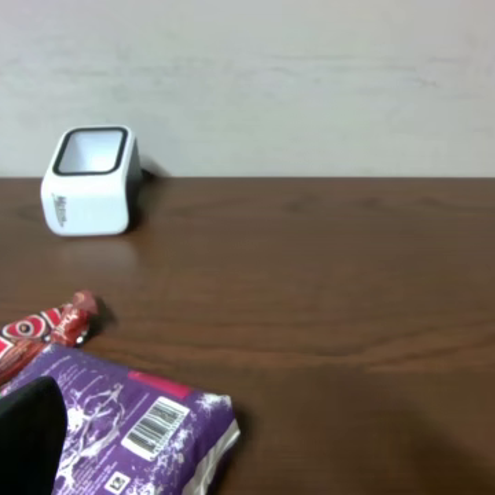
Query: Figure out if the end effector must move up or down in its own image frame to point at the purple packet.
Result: down
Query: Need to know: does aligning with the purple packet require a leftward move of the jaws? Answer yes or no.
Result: yes
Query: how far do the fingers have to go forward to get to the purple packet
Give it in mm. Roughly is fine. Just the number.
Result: 78
